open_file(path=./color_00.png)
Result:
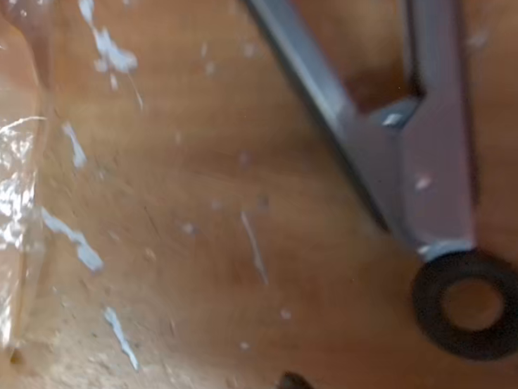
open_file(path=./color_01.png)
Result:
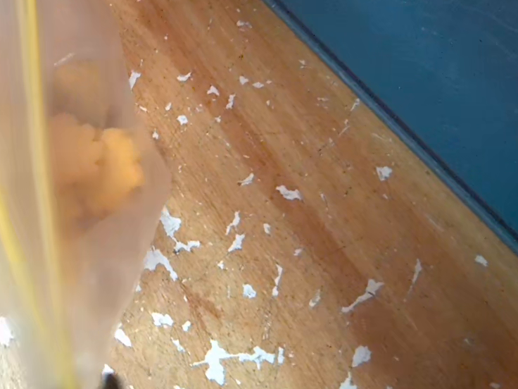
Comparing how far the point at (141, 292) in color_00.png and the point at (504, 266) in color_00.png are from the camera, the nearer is the point at (504, 266) in color_00.png.
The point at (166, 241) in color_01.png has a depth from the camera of 10 inches.
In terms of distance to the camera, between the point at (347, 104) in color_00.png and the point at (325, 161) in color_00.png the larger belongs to the point at (325, 161) in color_00.png.
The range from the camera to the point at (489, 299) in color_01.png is 10 inches.
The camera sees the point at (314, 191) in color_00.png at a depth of 6 inches.
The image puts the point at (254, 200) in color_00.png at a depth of 6 inches.
